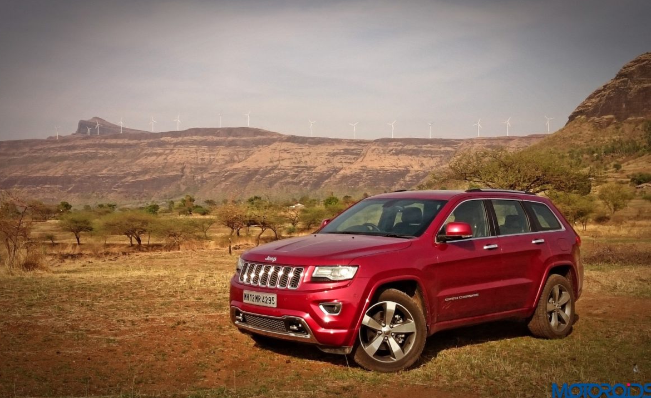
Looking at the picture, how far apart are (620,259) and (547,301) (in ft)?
49.1

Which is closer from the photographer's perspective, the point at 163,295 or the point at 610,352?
the point at 610,352

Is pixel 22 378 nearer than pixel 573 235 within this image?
Yes

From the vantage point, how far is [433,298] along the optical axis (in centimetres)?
662

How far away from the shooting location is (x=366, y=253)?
20.5 feet

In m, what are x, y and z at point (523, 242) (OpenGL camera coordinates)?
(2.53, -0.56, -7.73)

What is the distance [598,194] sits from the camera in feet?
175

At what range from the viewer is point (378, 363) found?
623cm

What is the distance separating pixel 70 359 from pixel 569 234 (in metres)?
6.68

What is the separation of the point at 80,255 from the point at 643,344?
38401 millimetres

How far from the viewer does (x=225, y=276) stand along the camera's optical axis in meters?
16.4

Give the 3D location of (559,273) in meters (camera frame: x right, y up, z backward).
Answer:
(3.28, -1.04, -8.51)

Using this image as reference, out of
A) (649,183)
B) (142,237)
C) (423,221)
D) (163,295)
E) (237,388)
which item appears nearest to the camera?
(237,388)

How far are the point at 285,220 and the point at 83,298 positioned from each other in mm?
42313

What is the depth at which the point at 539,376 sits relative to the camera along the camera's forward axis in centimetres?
620

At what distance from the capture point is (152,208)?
7302 cm

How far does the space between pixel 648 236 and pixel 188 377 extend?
36.7 metres

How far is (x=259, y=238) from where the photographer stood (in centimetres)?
4821

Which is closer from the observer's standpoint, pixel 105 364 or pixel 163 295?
pixel 105 364

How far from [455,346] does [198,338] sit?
333 cm

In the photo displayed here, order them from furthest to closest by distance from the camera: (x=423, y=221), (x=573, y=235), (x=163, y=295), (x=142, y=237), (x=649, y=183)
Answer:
(x=649, y=183) > (x=142, y=237) > (x=163, y=295) > (x=573, y=235) > (x=423, y=221)

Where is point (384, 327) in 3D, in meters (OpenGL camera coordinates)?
(0.61, -1.33, -6.26)

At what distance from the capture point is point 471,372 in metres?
6.35
